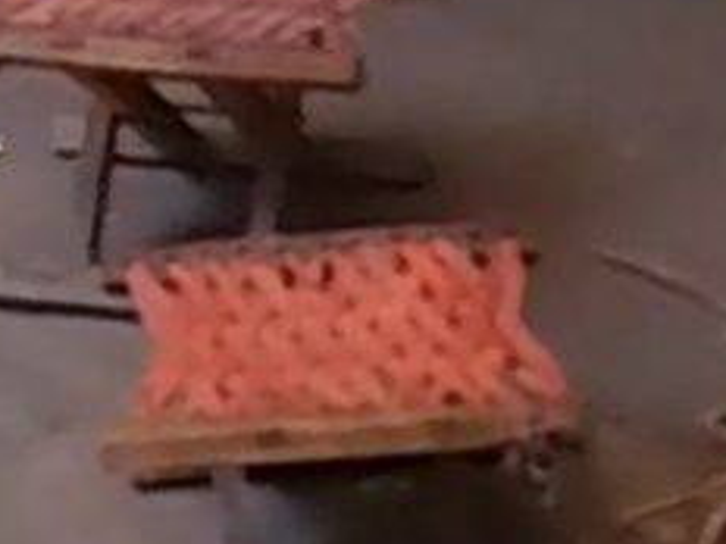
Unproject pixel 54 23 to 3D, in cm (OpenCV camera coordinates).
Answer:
(-22.8, -18.4, 167.4)

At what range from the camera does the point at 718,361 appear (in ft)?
5.76

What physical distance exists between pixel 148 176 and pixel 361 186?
18.1 centimetres

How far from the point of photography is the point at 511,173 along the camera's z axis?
2042mm

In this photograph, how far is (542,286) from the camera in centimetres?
189.9

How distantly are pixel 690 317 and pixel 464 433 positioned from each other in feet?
1.63

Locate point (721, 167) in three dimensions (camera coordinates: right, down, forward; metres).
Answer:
(0.334, -0.098, 2.058)

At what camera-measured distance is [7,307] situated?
1771 millimetres

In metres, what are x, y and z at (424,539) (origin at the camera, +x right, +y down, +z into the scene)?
(0.041, 0.182, 1.506)

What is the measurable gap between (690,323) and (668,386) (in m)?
0.06

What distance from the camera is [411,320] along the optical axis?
1.44 metres

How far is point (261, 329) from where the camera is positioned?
4.660ft

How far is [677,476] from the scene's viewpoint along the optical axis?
63.29 inches

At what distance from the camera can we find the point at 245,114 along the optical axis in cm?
184.2

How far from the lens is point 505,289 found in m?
1.48

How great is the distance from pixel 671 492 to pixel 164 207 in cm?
55.2
